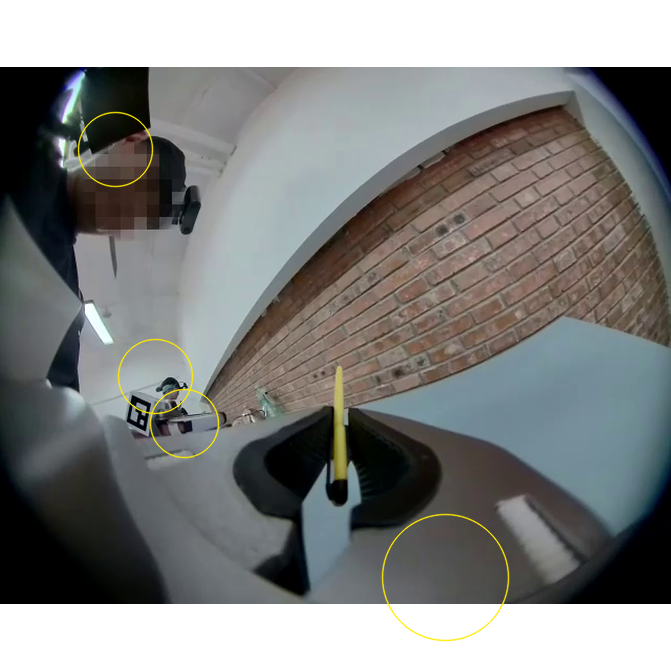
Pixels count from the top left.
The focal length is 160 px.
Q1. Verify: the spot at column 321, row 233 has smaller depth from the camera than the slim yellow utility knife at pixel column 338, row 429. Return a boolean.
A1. False

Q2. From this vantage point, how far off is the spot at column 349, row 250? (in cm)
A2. Depth: 57.5 cm.

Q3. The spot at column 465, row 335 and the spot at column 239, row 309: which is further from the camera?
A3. Farther: the spot at column 239, row 309

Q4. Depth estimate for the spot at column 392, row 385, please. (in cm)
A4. The camera is 58.9 cm from the spot at column 392, row 385.

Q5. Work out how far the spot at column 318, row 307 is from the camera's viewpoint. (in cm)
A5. I'd say 69.6 cm.

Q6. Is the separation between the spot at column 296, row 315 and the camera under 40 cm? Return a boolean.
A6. False

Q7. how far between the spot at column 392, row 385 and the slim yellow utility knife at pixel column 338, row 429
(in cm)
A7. Around 54.9 cm.

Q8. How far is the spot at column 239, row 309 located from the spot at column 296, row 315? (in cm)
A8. That's roughly 36.1 cm.

